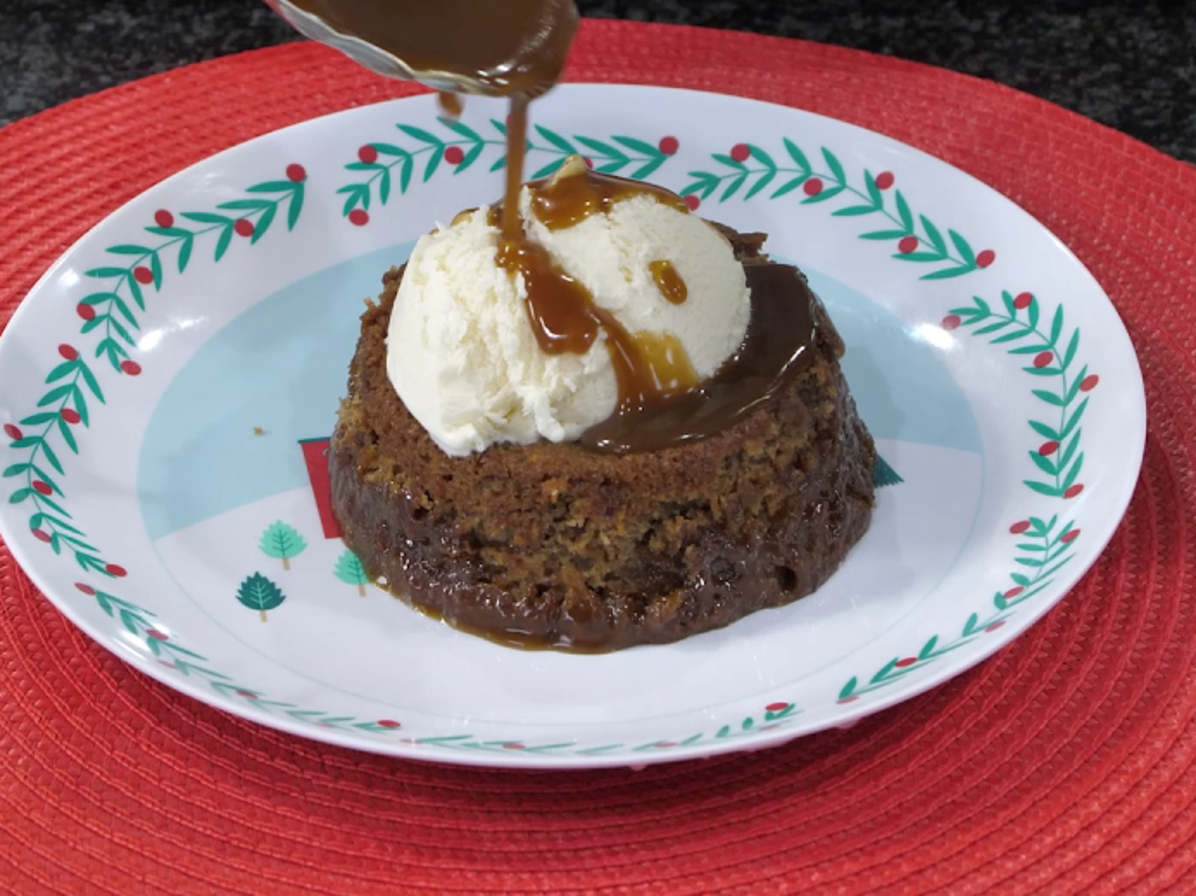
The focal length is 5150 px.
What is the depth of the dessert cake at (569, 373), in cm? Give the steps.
Edges: (328, 455), (877, 455)
Real size ≈ 8.3 cm
Size in the image = 877 - 328 = 549 px
Depth = focal length * real size / size in the image = 5150 * 8.3 / 549 = 77.9 cm
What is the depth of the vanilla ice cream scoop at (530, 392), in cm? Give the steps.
Edges: (400, 399), (726, 237)
Real size ≈ 5.5 cm
Size in the image = sqrt((726 - 400)^2 + (399 - 237)^2) = 364 px
Depth = focal length * real size / size in the image = 5150 * 5.5 / 364 = 77.8 cm
